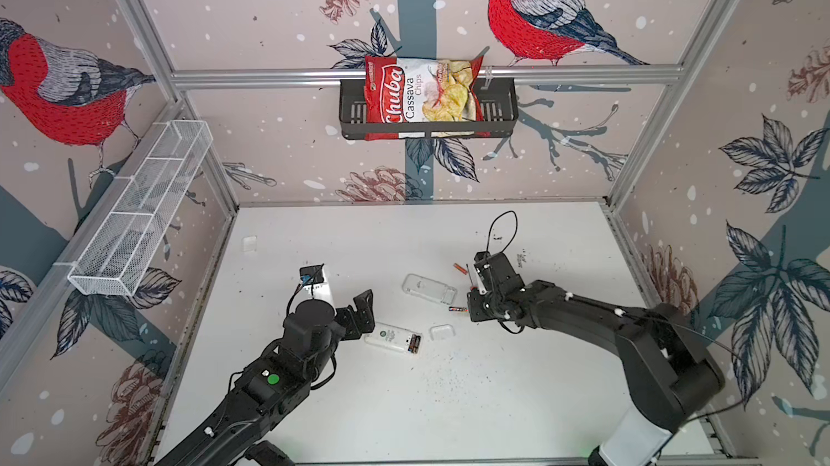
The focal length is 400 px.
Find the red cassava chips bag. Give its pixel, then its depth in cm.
(397, 90), 88.4 cm
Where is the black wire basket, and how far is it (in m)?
(500, 101), 0.968 m
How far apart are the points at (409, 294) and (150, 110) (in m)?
0.759
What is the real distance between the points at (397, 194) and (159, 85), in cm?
67.5
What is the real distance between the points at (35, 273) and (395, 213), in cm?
86.5
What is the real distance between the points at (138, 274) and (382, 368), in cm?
52.0
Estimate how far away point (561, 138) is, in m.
1.119
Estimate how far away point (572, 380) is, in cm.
86.9
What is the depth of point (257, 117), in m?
1.059
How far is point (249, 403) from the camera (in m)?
0.525
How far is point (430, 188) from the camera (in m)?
1.245
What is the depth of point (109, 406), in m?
0.767
